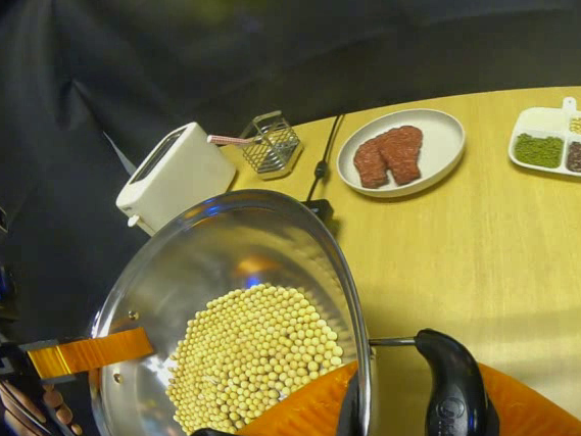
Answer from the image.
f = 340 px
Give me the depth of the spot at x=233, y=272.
approx. 27.0 centimeters
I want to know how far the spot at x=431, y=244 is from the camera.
approx. 35.6 centimeters
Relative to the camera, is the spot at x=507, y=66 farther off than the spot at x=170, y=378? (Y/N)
Y
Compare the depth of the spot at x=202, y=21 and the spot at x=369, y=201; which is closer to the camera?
the spot at x=369, y=201
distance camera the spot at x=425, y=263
approx. 34.3 centimeters
